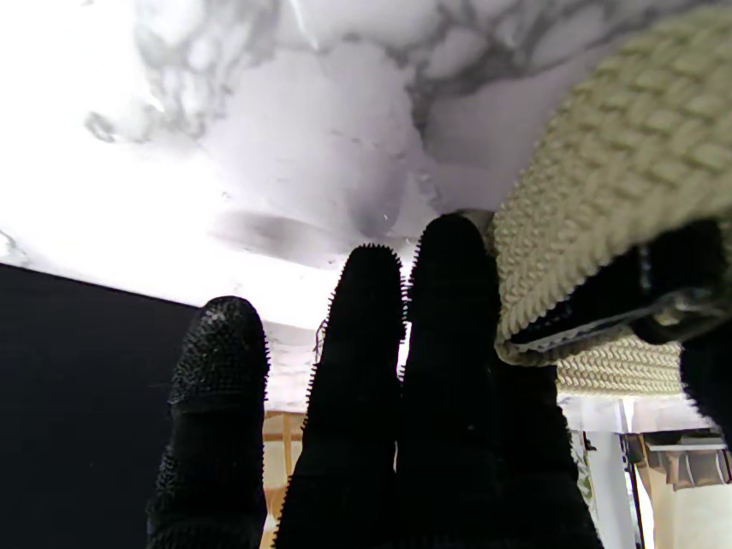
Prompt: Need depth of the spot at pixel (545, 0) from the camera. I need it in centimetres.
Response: It's roughly 6.5 cm from the lens.

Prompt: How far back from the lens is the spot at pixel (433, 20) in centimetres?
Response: Maybe 7.0 cm.

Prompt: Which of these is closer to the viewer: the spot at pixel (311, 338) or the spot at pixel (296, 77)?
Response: the spot at pixel (296, 77)

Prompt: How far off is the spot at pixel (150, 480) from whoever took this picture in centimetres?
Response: 17.1 cm from the camera.

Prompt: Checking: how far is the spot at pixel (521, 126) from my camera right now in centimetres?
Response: Somewhere near 8.9 cm.

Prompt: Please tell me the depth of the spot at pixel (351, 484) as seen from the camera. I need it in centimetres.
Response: About 7.3 cm.

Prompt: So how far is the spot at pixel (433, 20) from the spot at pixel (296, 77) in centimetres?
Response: roughly 2.5 cm

